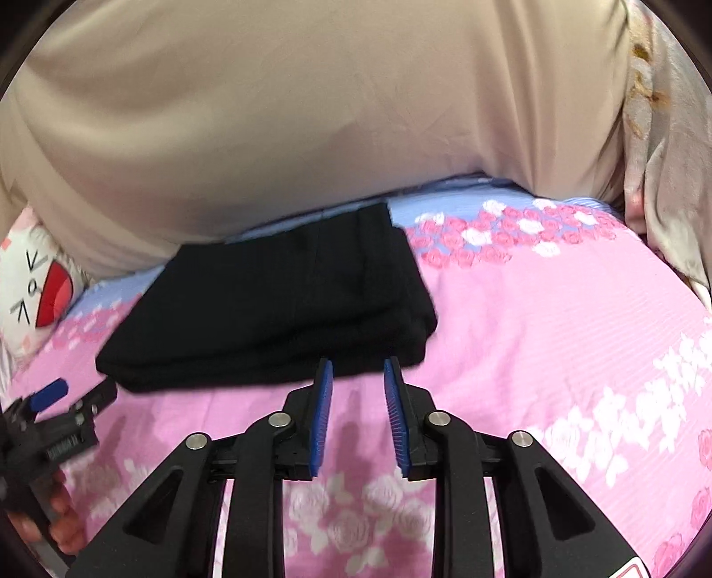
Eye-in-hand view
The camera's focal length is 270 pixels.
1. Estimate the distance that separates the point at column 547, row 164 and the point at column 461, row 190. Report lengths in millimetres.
151
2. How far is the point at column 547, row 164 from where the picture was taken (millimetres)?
304
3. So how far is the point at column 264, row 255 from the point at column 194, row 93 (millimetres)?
228
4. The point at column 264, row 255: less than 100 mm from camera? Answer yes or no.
No
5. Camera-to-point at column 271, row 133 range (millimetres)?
267
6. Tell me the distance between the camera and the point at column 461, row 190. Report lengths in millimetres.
392
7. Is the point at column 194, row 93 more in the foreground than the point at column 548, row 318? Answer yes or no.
No
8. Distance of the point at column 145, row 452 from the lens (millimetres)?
143
